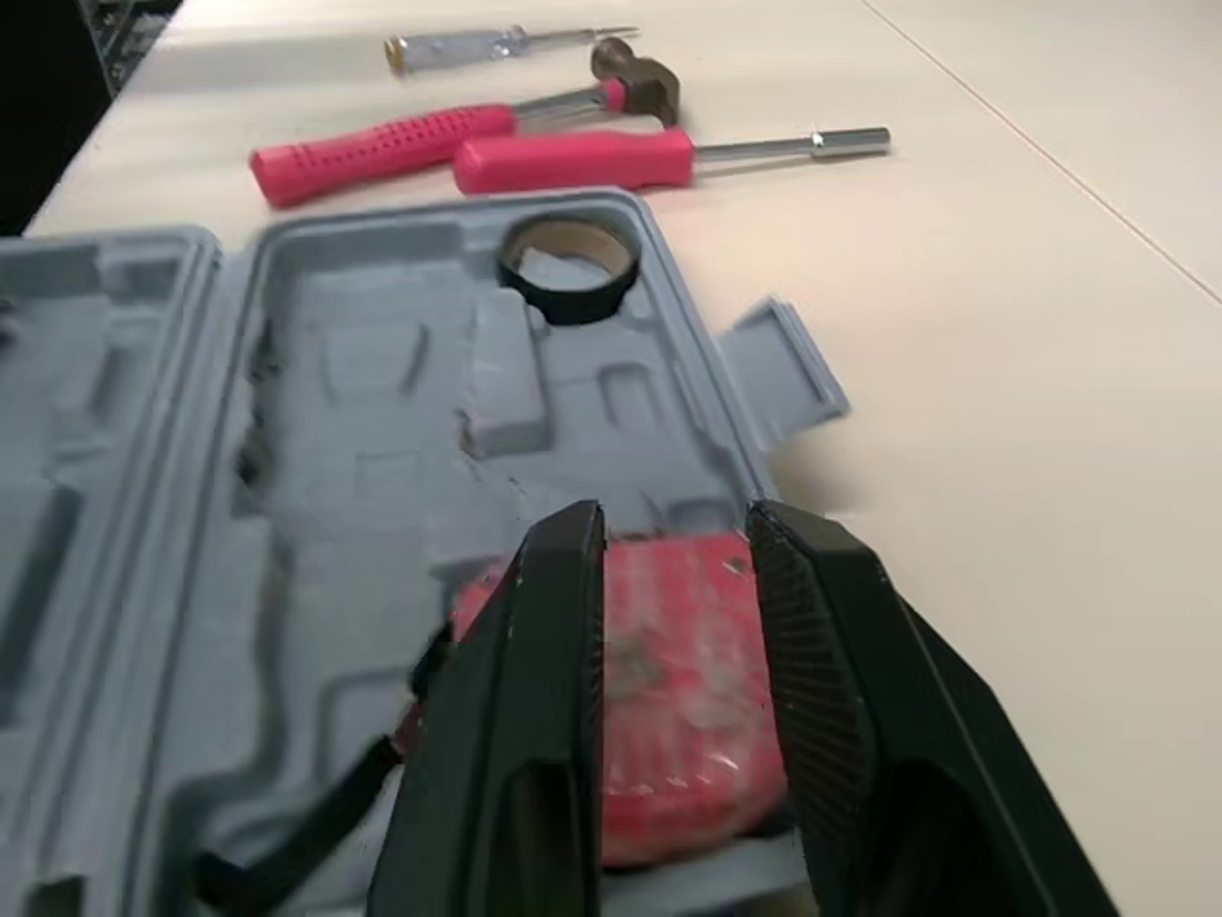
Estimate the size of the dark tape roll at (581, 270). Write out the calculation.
Physical size ~ 4.2 cm
Edge pixels: (497, 266), (638, 274)
Apparent size = sqrt((638 - 497)**2 + (274 - 266)**2) = 141 px
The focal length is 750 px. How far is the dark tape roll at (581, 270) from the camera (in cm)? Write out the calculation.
Depth = focal length * physical size / apparent size = 750 * 4.2 / 141 = 22.3 cm
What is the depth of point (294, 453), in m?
0.18
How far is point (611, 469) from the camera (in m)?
0.18
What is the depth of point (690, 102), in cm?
35.8
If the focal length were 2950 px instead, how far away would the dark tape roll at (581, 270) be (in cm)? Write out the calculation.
Depth = focal length * physical size / apparent size = 2950 * 4.2 / 141 = 87.9 cm
